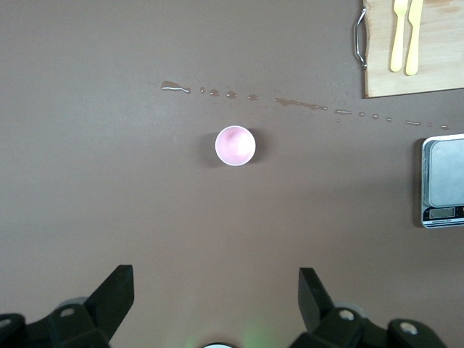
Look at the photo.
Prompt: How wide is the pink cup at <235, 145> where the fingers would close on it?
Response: Around 8.1 centimetres

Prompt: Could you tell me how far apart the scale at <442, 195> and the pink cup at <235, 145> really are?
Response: Around 45.3 centimetres

